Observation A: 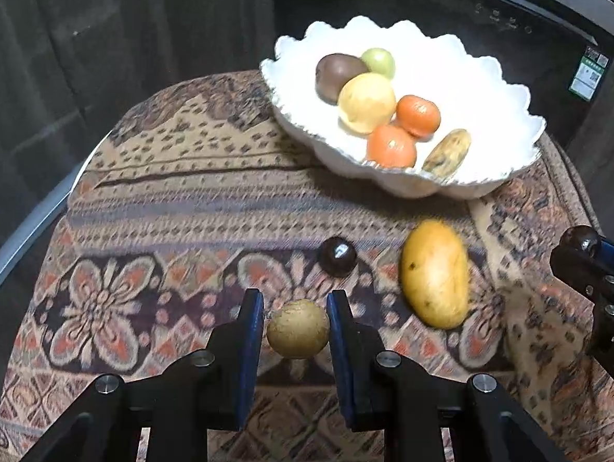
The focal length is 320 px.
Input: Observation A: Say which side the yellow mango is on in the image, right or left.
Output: Right
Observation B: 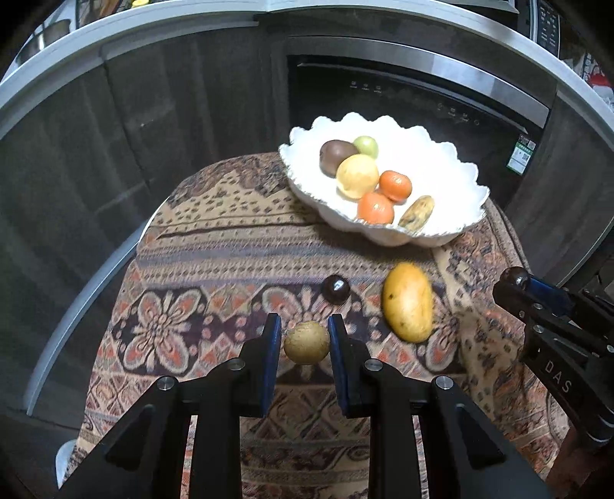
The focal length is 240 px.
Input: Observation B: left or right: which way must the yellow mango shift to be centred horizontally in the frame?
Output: Left
